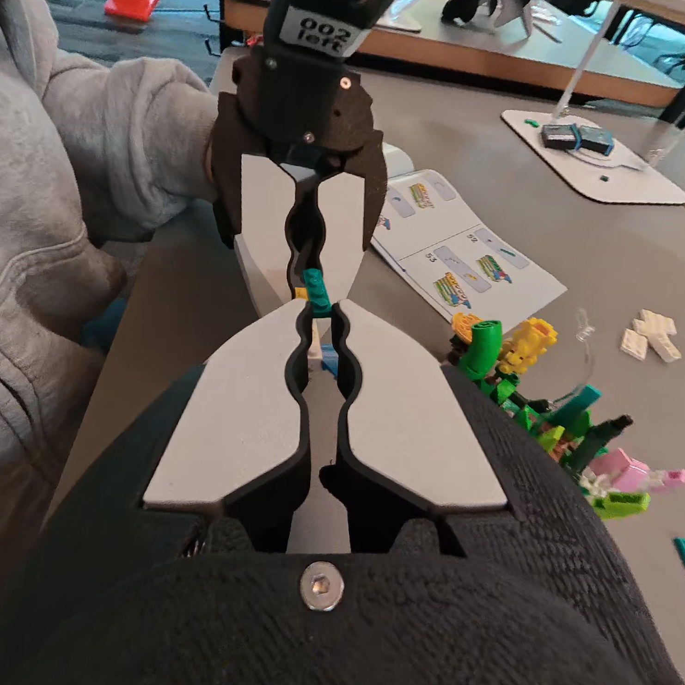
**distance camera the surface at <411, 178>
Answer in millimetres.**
360 mm.

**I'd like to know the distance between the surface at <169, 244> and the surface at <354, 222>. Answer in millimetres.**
157 mm.

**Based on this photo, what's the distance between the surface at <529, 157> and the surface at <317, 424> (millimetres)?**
456 mm.

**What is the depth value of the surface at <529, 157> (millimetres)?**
471 mm.

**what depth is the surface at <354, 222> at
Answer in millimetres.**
189 mm.

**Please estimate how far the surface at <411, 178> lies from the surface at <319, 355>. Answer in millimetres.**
253 mm.

